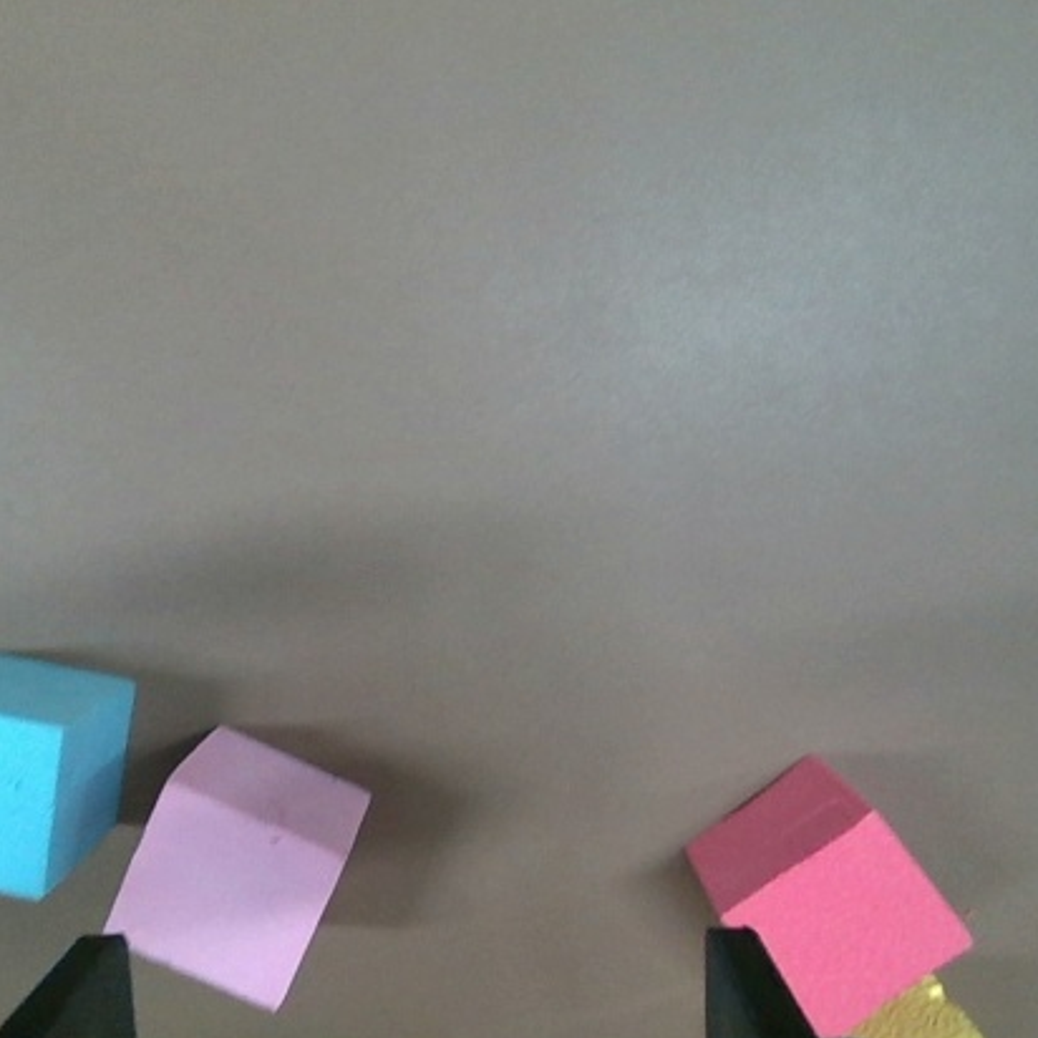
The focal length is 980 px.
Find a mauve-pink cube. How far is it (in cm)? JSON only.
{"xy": [240, 867], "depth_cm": 31.1}
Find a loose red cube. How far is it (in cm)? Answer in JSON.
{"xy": [827, 890], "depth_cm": 31.0}
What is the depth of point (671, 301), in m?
0.339
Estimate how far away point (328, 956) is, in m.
0.379
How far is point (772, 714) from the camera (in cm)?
36.2
